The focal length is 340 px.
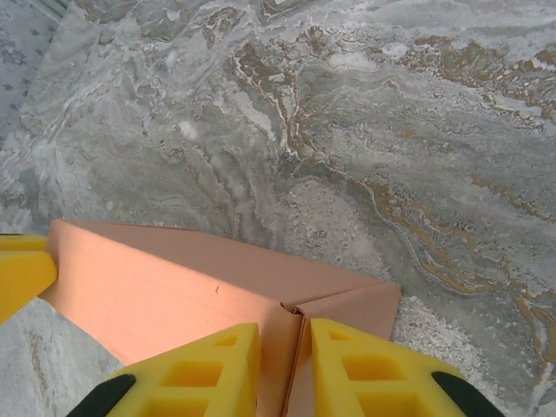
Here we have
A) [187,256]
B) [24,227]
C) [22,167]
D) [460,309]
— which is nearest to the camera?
[187,256]

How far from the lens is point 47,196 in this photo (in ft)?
1.37

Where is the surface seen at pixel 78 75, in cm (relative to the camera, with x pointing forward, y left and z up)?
(48.4, 28.9, 19.3)

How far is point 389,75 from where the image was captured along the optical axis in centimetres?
22.4

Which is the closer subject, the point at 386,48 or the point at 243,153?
the point at 386,48

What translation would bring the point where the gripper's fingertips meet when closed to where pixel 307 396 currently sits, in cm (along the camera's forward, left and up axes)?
(0.0, -0.7, -1.7)

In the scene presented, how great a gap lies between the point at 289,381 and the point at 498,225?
13.6 cm

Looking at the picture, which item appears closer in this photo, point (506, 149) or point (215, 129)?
point (506, 149)

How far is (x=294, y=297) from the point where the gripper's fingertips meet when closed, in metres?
0.01

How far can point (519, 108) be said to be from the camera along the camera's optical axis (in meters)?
0.18

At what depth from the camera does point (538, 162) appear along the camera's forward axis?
166 mm

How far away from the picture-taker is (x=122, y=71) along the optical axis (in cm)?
41.8

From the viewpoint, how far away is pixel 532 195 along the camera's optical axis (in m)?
0.16

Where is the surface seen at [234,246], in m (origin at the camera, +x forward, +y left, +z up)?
(0.204, 0.027, -0.022)

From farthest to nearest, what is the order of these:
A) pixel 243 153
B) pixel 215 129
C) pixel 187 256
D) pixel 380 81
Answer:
1. pixel 215 129
2. pixel 243 153
3. pixel 380 81
4. pixel 187 256

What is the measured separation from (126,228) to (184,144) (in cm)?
15.4

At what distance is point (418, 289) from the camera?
6.92 inches

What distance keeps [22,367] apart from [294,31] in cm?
40.9

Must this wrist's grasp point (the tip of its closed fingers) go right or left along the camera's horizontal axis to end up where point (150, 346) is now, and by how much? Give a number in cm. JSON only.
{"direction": "left", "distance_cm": 4.7}

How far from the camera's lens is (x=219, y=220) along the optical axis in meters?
0.26

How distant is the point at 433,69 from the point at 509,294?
137 millimetres

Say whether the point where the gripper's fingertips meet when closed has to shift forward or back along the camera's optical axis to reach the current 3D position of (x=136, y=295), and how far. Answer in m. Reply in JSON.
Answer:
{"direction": "forward", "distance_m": 0.033}

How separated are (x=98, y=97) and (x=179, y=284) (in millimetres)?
406

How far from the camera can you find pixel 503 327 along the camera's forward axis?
0.15 m

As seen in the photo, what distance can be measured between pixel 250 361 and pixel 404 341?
0.397 ft

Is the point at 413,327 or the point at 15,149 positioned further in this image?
the point at 15,149

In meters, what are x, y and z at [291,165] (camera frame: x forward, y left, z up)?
(0.241, -0.009, 0.031)
